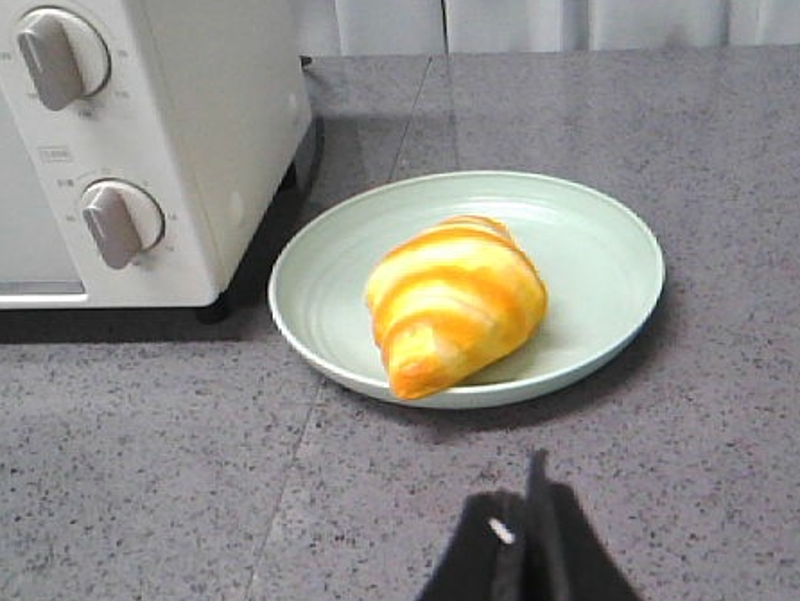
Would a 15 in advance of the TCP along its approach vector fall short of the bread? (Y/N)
N
